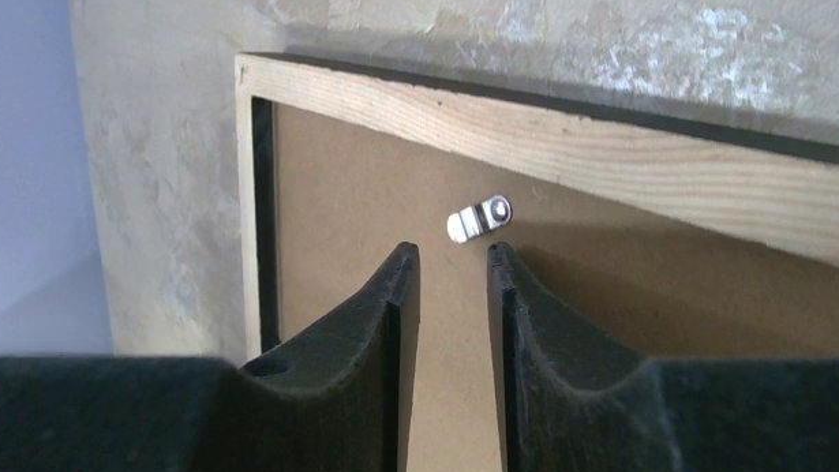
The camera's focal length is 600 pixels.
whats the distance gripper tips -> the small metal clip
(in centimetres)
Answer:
About 1.2 centimetres.
